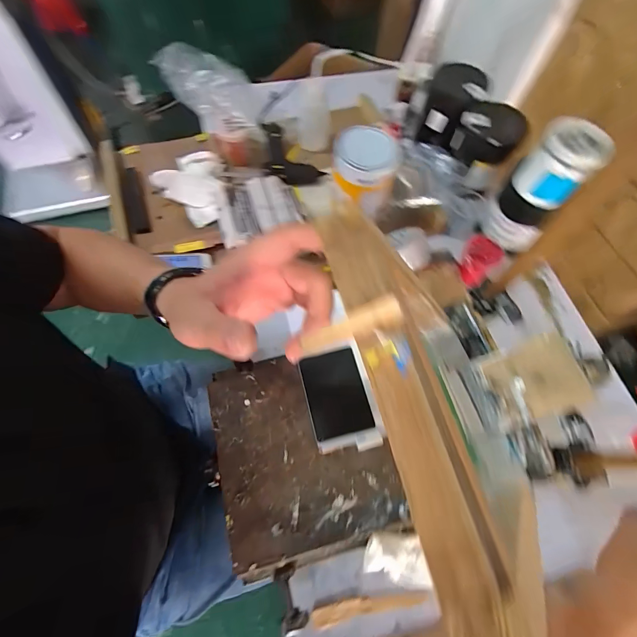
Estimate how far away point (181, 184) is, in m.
0.626
